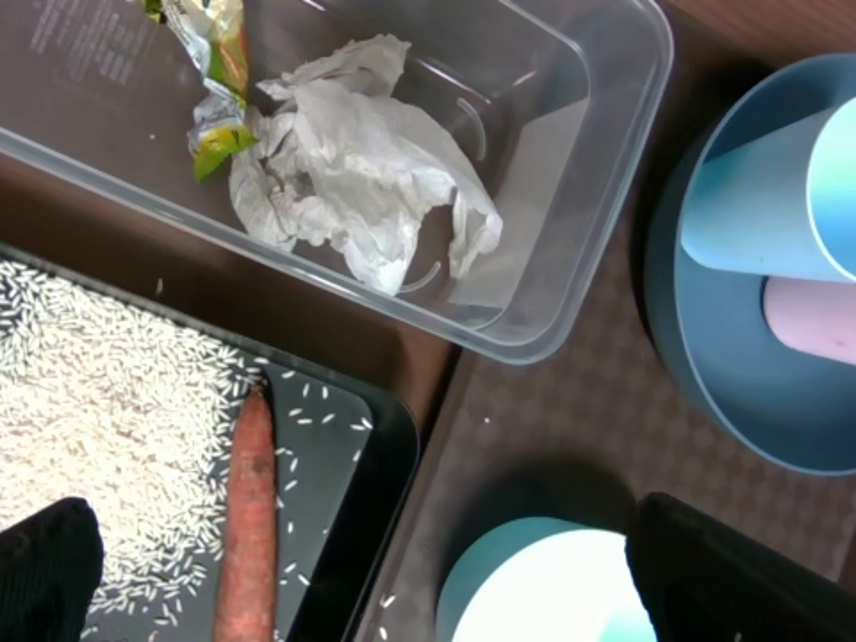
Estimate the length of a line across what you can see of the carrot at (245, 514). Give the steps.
Real span ~ 2.0 cm
Edge pixels: (227, 513), (275, 518)
Span in the image = sqrt((275 - 227)**2 + (518 - 513)**2) = 48 px
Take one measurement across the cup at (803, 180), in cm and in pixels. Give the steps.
Real span ~ 6.7 cm
Edge pixels: (803, 120), (803, 277)
Span in the image = 277 - 120 = 157 px
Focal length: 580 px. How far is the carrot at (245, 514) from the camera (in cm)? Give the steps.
Distance from the camera = focal length * real span / span in the image = 580 * 2.0 / 48 = 24.2 cm
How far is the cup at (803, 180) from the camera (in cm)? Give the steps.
Distance from the camera = focal length * real span / span in the image = 580 * 6.7 / 157 = 24.8 cm
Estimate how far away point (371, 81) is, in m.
0.229
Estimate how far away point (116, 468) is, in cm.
24.8
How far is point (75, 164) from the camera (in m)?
0.158
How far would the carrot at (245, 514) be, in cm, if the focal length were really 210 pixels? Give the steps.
Distance from the camera = focal length * real span / span in the image = 210 * 2.0 / 48 = 8.8 cm
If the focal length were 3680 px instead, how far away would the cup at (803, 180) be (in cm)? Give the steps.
Distance from the camera = focal length * real span / span in the image = 3680 * 6.7 / 157 = 157.0 cm
